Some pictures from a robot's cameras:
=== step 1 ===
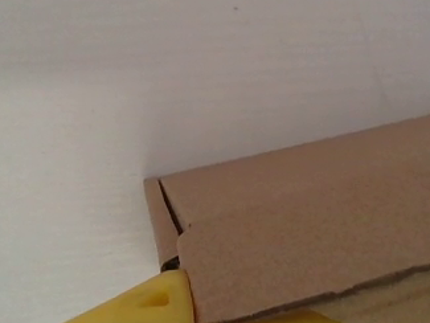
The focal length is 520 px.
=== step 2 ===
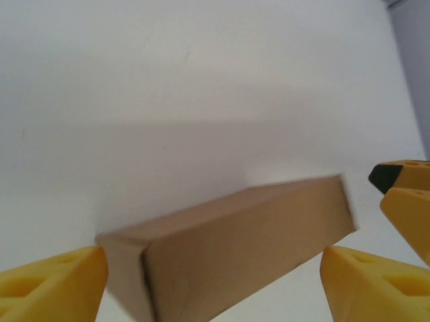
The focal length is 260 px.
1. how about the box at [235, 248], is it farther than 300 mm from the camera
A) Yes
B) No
B
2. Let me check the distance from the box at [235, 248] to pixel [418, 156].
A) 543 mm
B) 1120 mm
A
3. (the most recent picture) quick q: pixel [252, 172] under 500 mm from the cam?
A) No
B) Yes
B
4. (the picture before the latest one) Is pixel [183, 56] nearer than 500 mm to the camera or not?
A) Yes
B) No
A
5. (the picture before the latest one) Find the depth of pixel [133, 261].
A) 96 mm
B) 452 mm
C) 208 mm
C
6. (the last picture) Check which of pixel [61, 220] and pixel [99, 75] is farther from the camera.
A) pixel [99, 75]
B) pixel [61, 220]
A
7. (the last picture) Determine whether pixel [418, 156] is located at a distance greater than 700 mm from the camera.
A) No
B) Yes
A
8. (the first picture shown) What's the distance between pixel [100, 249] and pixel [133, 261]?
13 mm
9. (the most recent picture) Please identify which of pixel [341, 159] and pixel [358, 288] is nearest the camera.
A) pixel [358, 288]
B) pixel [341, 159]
A
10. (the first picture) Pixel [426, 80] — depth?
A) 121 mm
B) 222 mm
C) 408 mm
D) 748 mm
B
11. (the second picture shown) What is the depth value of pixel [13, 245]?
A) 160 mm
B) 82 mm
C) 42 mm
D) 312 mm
A
